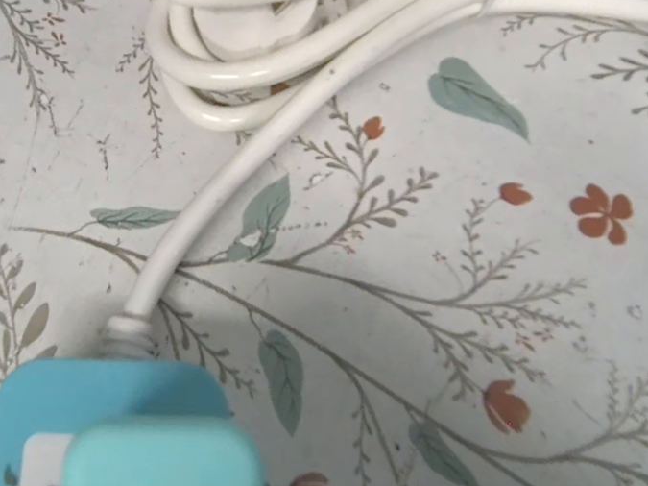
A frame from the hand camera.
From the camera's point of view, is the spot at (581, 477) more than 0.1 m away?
Yes.
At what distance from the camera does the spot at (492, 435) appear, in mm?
Looks like 177 mm.
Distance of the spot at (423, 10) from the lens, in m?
That's 0.185 m.
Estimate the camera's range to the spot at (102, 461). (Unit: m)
Somewhere near 0.079 m.
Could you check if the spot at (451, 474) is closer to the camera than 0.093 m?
No.
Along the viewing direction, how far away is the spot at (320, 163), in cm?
About 19.3 cm.
